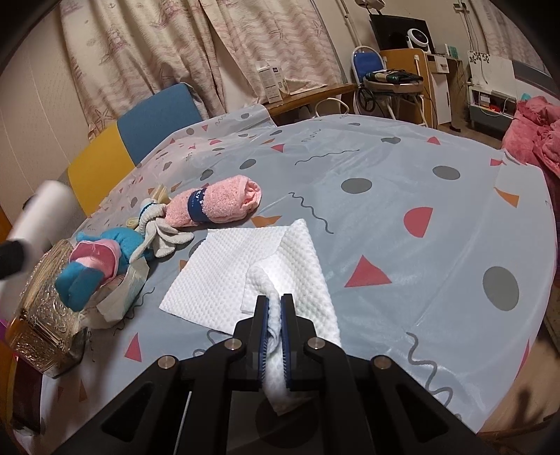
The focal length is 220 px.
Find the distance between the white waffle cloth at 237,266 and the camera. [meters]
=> 0.168 meters
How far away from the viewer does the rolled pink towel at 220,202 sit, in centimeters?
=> 21.0 centimeters
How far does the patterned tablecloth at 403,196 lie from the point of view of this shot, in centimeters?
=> 16.3 centimeters
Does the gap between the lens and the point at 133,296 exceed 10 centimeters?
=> yes
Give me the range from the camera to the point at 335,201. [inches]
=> 7.5 inches
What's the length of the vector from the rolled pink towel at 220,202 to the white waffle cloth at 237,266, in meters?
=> 0.077 meters
